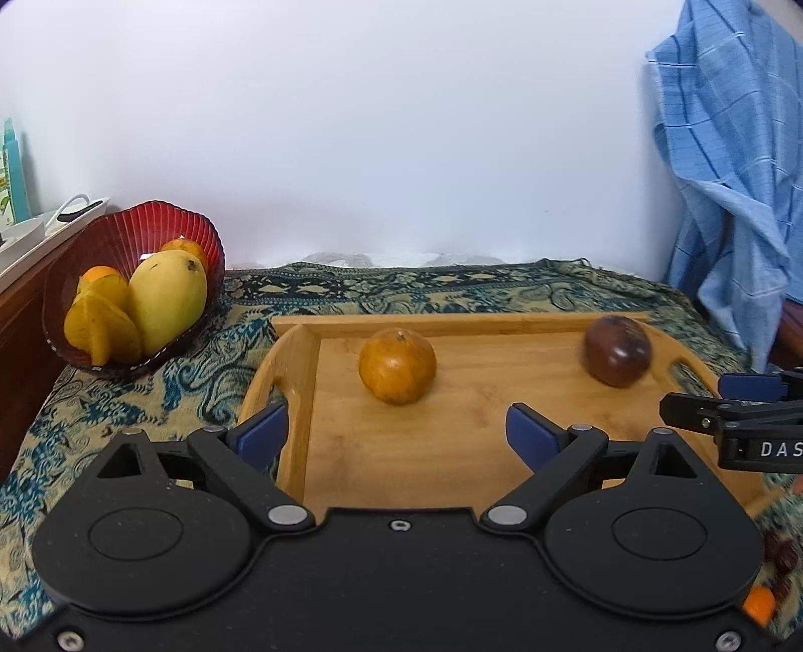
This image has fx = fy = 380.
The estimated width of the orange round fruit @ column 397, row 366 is 53 millimetres.
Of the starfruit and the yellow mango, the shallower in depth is the starfruit.
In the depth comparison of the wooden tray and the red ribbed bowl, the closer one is the wooden tray.
